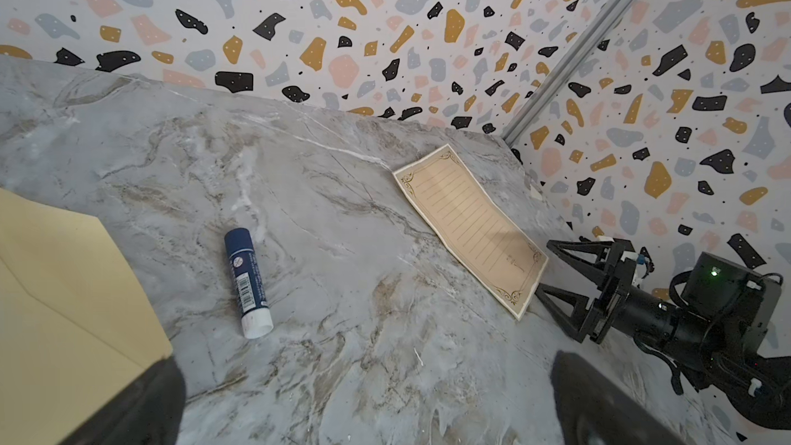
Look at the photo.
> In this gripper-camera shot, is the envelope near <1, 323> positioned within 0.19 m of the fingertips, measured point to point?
no
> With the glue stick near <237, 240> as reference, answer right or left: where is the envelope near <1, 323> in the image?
left
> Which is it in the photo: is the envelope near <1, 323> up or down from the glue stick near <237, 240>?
down
